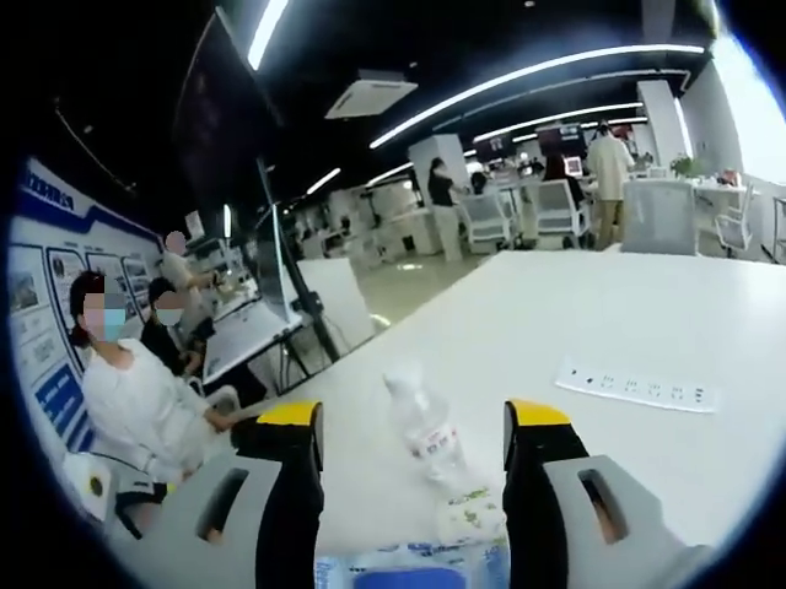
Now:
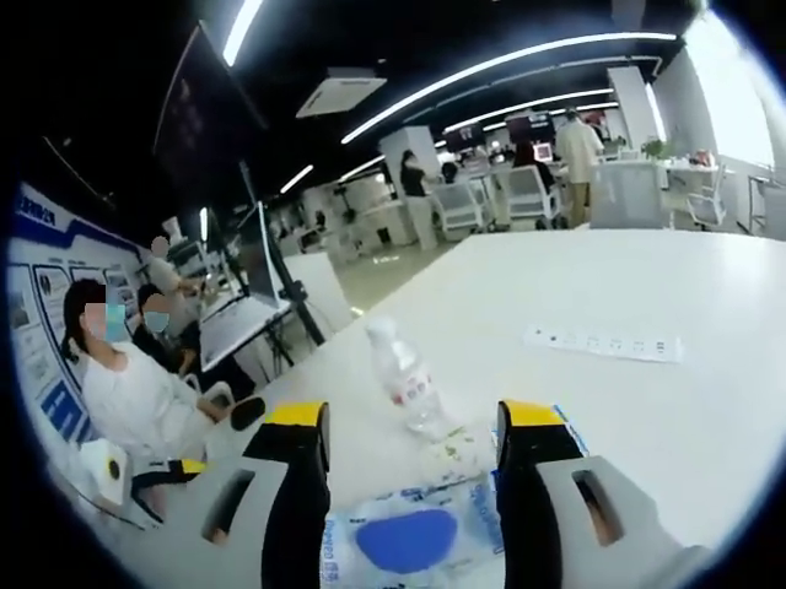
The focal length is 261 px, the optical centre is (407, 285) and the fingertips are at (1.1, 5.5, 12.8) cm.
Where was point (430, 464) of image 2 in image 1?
[446, 527]
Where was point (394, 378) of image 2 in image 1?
[414, 428]
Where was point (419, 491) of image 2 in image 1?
[428, 547]
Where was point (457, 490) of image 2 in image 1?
[471, 550]
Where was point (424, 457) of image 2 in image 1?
[440, 518]
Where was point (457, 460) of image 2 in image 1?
[476, 527]
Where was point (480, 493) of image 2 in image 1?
[497, 556]
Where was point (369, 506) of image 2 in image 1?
[371, 556]
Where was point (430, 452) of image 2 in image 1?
[447, 513]
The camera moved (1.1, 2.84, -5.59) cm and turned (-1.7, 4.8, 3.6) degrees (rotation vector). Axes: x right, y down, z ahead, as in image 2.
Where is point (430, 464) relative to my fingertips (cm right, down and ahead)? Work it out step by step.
Match in image 1: (446, 527)
Lens distortion: too large to triangulate
Depth ≈ 21.6 cm
Right of the camera ≈ 2.2 cm
Down from the camera ≈ 18.0 cm
From the fingertips = (right, down, depth) - fingertips = (2.2, 18.0, 21.6) - (1.1, 5.5, 12.8) = (1.1, 12.5, 8.8) cm
Between the fingers? no
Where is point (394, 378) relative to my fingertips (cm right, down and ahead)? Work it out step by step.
Match in image 1: (414, 428)
Lens distortion: too large to triangulate
Depth ≈ 27.5 cm
Right of the camera ≈ -1.5 cm
Down from the camera ≈ 10.3 cm
From the fingertips = (right, down, depth) - fingertips = (-1.5, 10.3, 27.5) - (1.1, 5.5, 12.8) = (-2.6, 4.8, 14.7) cm
Between the fingers? no
